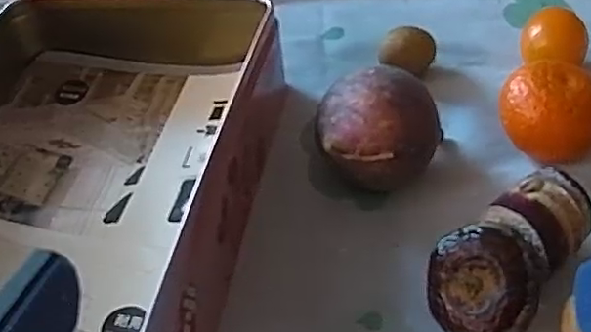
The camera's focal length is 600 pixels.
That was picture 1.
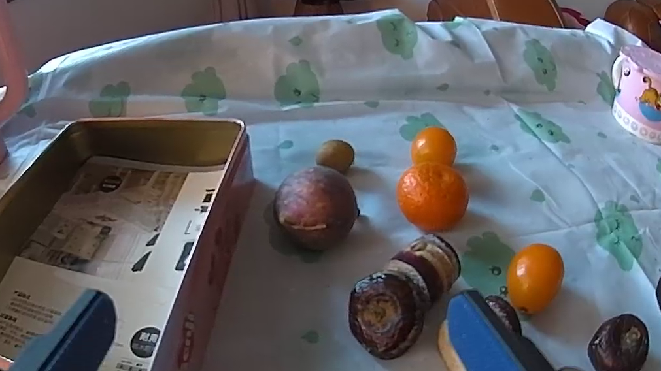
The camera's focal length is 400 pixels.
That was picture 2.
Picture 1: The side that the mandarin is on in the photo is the right.
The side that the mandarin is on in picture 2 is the right.
